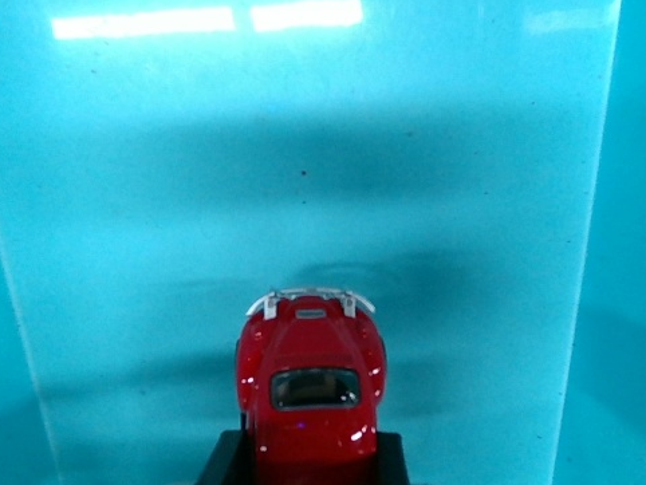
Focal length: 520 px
<question>What's the distance between the red beetle toy at 310,414 and the spot at 464,371? Write "null" for anything that's not in the picture.</question>
<answer>0.098 metres</answer>
<question>Find the distance between the spot at 464,225 and the spot at 177,81.</question>
<answer>0.113 metres</answer>
